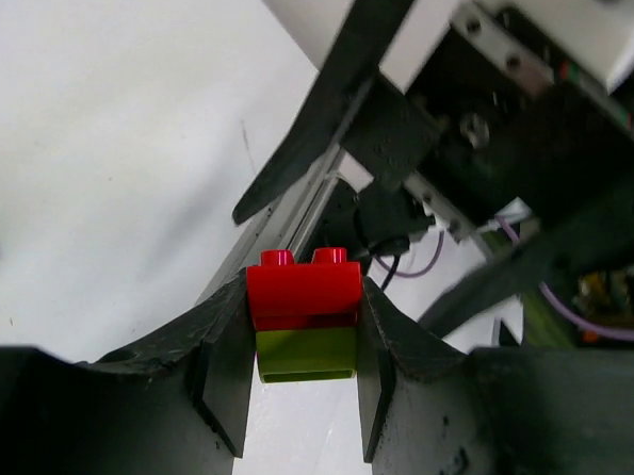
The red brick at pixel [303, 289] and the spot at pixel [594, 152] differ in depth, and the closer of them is the red brick at pixel [303, 289].
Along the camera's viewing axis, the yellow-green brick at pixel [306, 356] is 13.1 centimeters out.
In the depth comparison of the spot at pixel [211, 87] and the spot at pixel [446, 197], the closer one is the spot at pixel [446, 197].
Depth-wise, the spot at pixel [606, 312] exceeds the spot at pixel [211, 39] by 369.7 centimeters.
